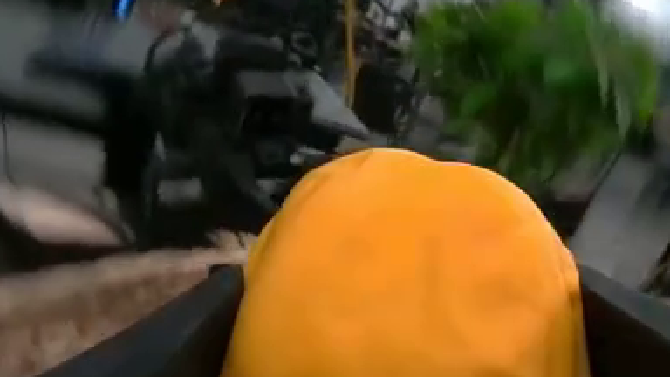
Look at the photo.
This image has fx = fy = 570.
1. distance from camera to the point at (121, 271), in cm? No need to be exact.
25 cm.
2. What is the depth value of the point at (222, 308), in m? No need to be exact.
0.09 m.
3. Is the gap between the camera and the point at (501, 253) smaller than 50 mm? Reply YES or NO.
NO.
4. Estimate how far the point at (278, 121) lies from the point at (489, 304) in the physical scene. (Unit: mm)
403 mm.
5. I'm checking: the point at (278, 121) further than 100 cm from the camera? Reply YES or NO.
NO.
